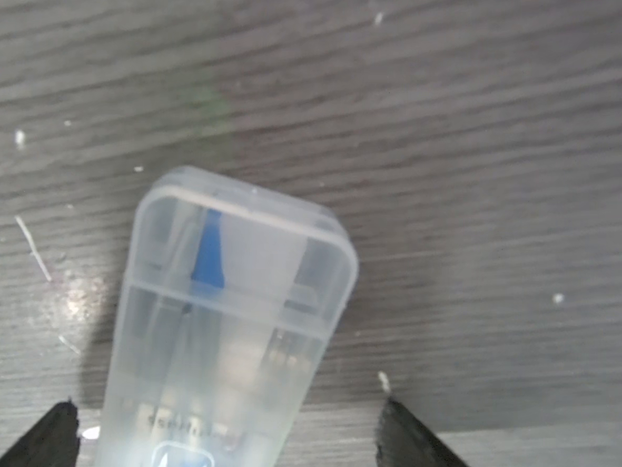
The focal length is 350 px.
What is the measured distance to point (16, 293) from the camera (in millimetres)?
77

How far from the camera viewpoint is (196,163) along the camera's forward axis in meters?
0.07

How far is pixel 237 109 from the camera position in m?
0.07

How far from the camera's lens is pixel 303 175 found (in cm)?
7.5

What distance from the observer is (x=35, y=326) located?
3.20 inches

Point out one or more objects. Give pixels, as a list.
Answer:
- clear plastic case [227, 337]

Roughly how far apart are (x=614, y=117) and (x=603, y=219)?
19mm

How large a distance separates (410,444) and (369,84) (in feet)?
0.23

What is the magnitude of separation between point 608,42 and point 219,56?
68 mm

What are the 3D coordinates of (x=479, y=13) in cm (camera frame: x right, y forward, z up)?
(2.8, 6.7, 3.6)

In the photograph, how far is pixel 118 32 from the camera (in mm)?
59

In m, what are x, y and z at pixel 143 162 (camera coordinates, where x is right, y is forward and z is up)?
(-0.036, 0.069, 0.014)

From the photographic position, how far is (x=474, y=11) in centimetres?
6.7

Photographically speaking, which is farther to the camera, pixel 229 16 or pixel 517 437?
pixel 517 437

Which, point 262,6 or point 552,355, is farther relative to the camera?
point 552,355

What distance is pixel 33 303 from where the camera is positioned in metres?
0.08
